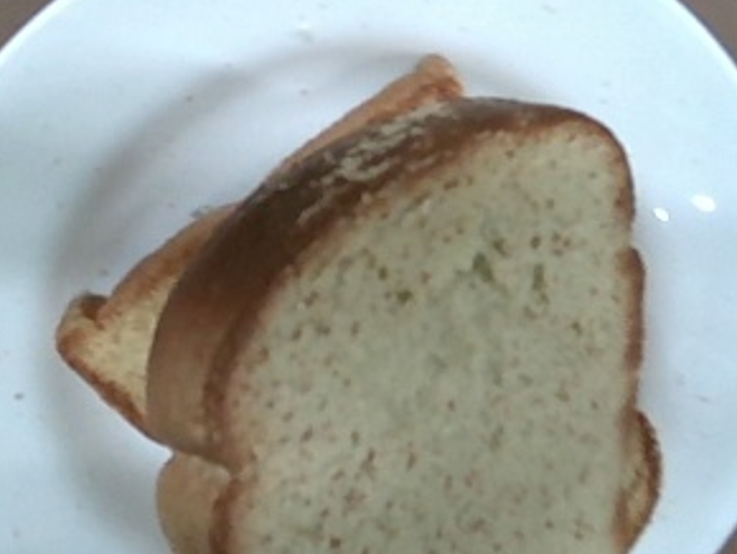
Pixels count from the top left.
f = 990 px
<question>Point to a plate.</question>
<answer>x=59, y=245</answer>
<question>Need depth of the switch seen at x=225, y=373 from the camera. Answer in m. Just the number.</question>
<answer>no switch in this image</answer>
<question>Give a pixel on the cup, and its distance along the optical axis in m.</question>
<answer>not found</answer>
